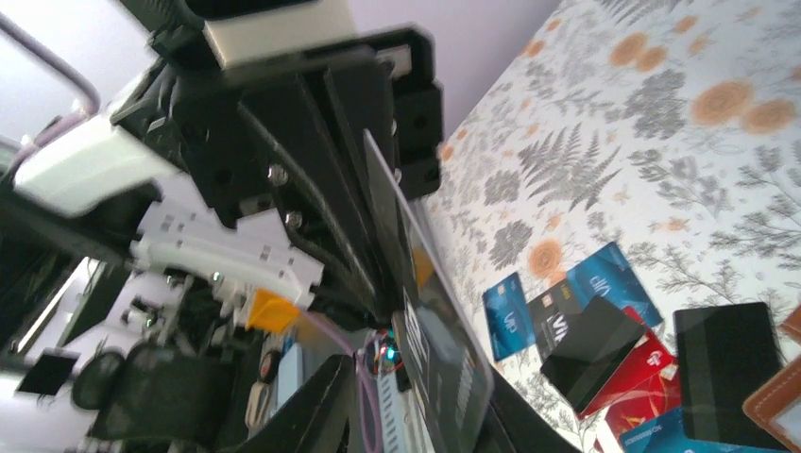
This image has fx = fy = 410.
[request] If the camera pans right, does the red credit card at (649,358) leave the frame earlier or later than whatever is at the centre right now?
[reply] later
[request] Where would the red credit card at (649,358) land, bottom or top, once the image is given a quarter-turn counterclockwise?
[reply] top
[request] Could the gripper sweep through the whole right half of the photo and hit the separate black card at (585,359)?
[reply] yes
